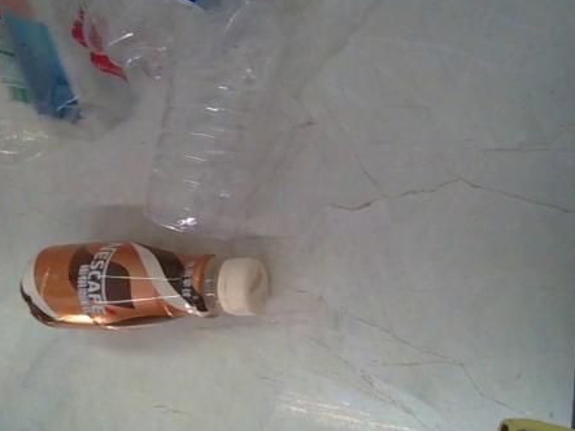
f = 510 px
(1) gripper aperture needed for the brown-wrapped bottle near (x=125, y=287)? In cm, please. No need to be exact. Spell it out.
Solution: Five centimetres
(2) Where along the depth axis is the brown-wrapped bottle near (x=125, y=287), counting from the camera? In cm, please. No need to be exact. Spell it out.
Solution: Thirty centimetres
